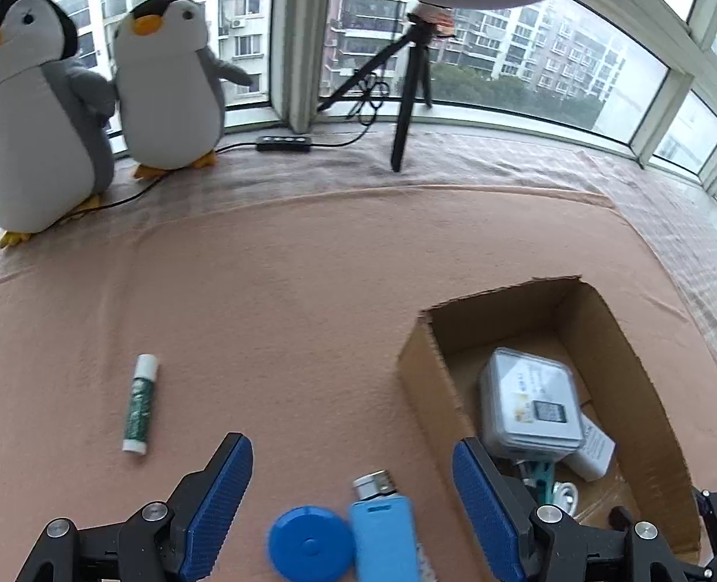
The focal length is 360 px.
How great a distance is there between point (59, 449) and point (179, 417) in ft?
0.351

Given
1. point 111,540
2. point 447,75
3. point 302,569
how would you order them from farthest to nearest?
point 447,75
point 302,569
point 111,540

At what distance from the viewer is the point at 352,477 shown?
204 millimetres

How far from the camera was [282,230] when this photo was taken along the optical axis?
33.2 cm

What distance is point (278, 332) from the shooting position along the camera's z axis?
0.864 feet

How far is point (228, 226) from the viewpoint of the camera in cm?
32.9

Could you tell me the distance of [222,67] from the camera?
0.319 m

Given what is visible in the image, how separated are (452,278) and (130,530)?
0.307m

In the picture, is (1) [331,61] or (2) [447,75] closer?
(1) [331,61]

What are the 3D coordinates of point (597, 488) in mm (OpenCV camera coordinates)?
(192, 147, 207)

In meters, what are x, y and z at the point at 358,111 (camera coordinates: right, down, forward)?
(0.001, -0.269, 0.490)

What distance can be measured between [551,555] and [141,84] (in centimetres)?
44.0

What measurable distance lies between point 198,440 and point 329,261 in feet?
0.597

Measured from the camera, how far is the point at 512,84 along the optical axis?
558 mm

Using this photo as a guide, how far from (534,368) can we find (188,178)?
398 millimetres

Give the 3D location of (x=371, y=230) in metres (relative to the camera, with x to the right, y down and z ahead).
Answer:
(0.012, -0.059, 0.347)

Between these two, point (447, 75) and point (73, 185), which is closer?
point (73, 185)

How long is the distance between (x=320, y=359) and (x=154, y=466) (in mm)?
140

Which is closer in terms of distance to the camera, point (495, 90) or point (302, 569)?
point (302, 569)

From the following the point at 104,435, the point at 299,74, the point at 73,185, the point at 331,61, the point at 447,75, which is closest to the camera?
the point at 104,435

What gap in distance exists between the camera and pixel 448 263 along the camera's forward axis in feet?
1.095

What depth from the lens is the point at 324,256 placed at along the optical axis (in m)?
0.317

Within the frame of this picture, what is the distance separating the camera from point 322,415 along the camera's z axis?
0.747 feet
